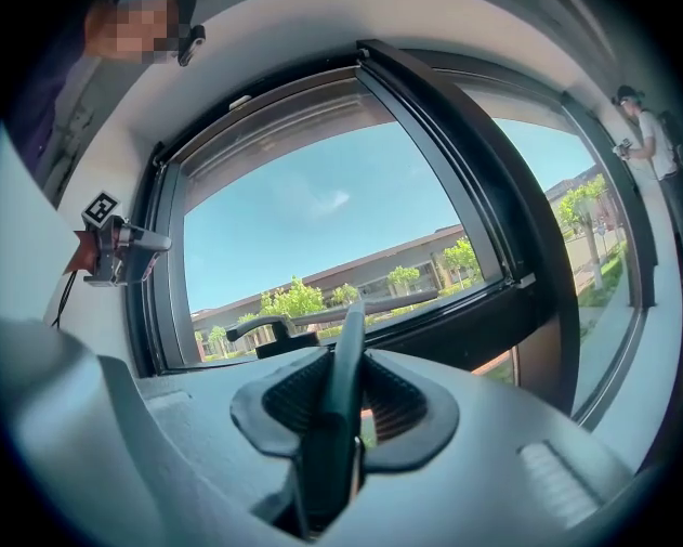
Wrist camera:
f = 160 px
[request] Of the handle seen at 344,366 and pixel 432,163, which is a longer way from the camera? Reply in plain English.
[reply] As for the handle seen at 344,366 and pixel 432,163, the farther away is pixel 432,163.
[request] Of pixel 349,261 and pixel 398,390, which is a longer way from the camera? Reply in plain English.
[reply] As for pixel 349,261 and pixel 398,390, the farther away is pixel 349,261.
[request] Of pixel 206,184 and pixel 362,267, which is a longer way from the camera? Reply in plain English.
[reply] As for pixel 206,184 and pixel 362,267, the farther away is pixel 206,184.
